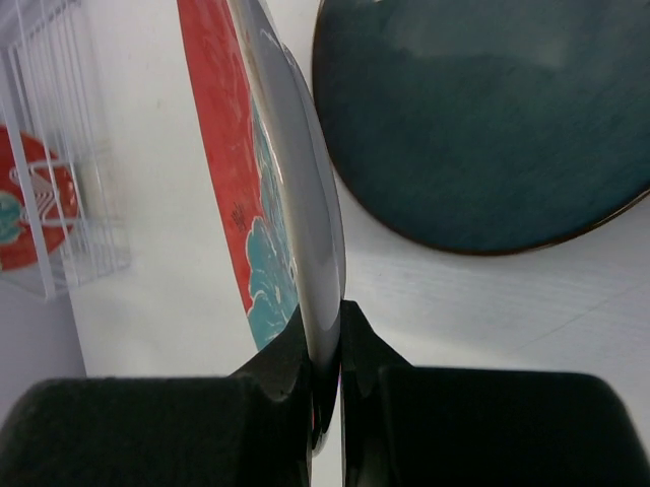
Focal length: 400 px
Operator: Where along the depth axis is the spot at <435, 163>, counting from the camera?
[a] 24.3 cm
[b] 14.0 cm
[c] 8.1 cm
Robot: a
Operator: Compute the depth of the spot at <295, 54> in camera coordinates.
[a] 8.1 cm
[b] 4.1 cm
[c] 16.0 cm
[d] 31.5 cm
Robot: d
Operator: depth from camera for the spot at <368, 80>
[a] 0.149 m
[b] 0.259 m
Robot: b
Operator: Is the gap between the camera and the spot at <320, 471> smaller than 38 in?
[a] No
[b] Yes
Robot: b
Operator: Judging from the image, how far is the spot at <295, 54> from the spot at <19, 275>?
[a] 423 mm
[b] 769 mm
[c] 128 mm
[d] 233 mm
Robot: b
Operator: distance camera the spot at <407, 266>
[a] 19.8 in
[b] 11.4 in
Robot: b
